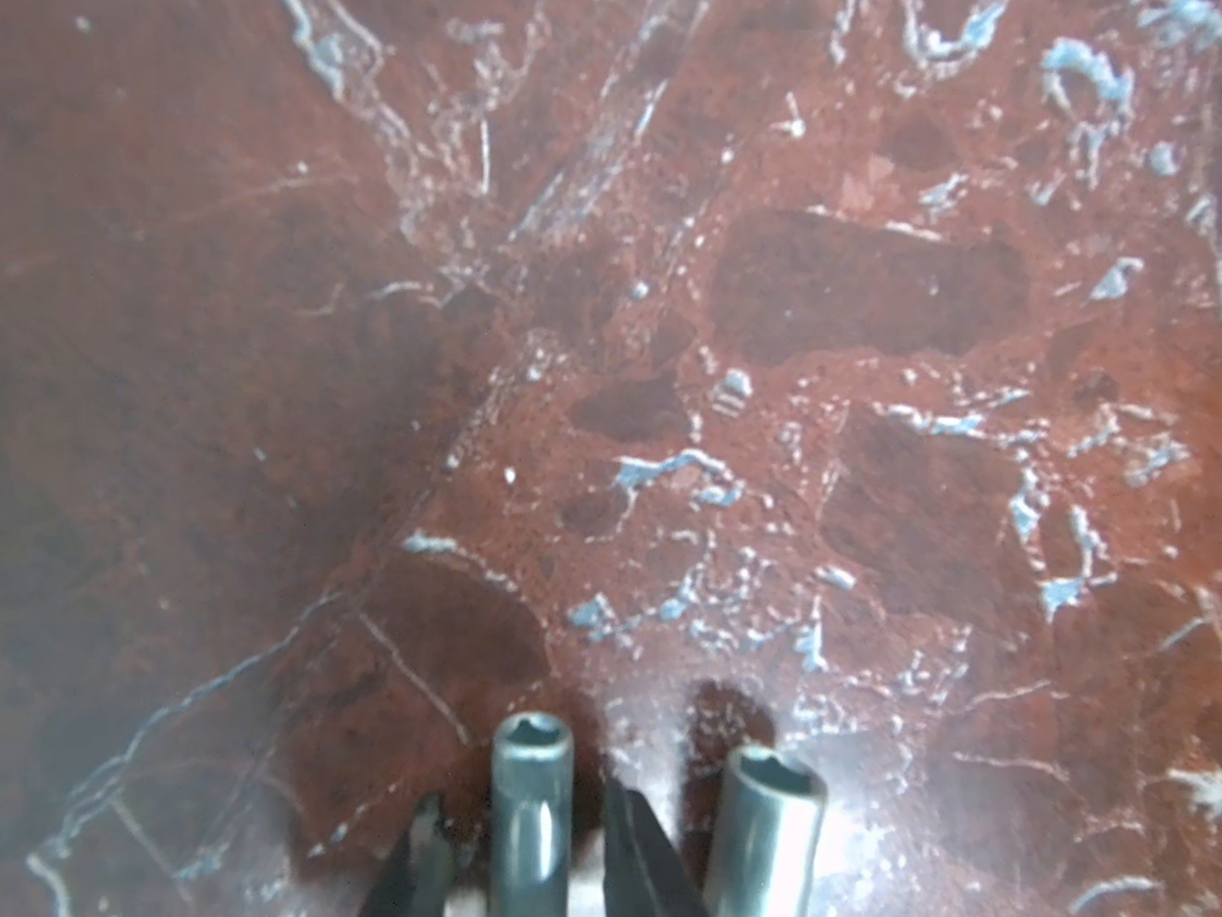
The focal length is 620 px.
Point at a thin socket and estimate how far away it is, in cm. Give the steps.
Location: (533, 742)
Edge pixels: (490, 866), (568, 868)
Size in pixels = sqrt((568 - 490)^2 + (868 - 866)^2) = 78 px
Actual size ≈ 1.1 cm
Distance from the camera = focal length * actual size / size in pixels = 620 * 1.1 / 78 = 8.7 cm
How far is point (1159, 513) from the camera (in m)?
0.108
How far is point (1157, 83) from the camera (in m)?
0.101
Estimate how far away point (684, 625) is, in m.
0.100
